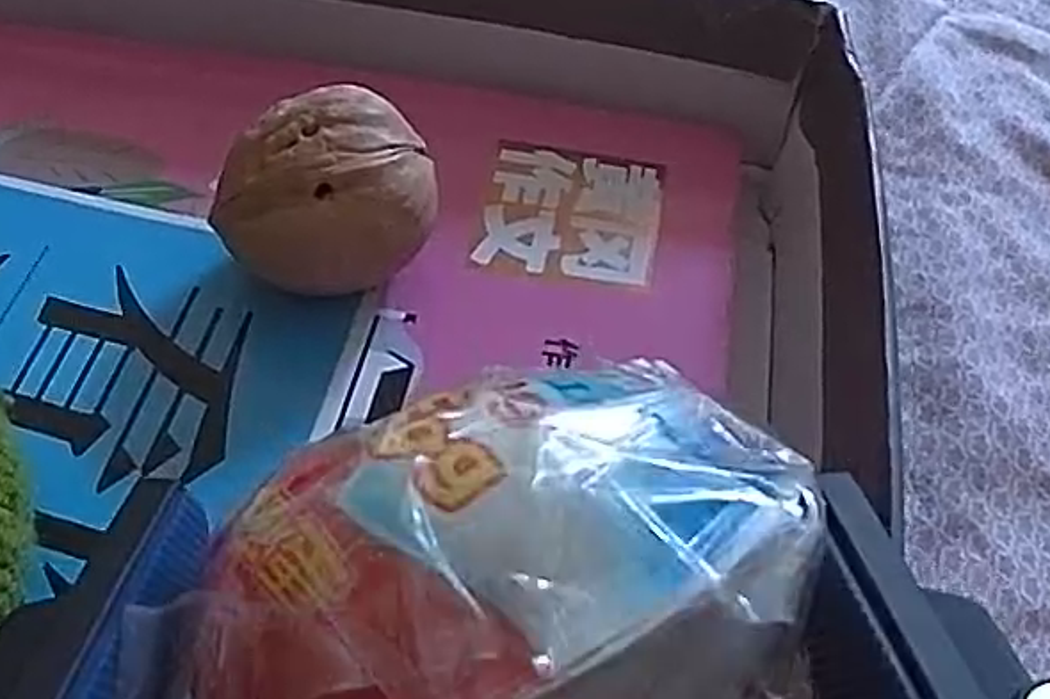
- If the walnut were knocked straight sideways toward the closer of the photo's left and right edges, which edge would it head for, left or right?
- Left
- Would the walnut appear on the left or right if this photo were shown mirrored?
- Right
